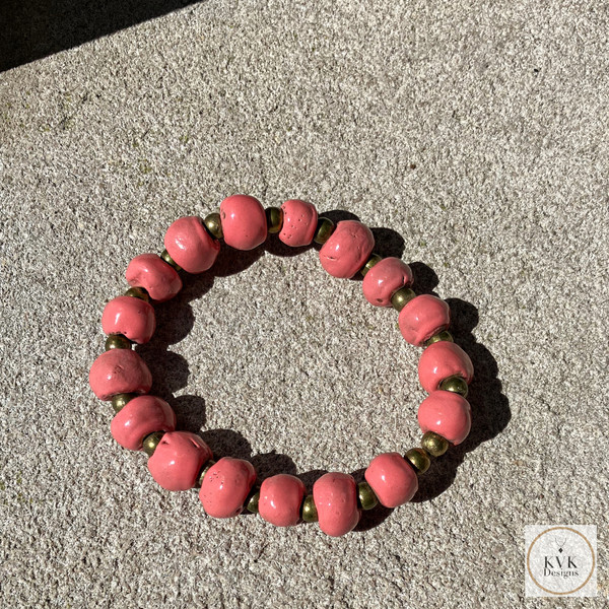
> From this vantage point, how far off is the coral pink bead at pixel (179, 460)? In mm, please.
205 mm
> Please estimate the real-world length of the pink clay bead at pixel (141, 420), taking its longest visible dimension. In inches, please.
0.5 in
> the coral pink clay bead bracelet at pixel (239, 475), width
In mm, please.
81 mm
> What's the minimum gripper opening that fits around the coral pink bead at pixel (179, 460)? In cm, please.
1.3 cm
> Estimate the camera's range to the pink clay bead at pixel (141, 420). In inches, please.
8.2 in
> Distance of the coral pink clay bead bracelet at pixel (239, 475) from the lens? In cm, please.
20.5 cm
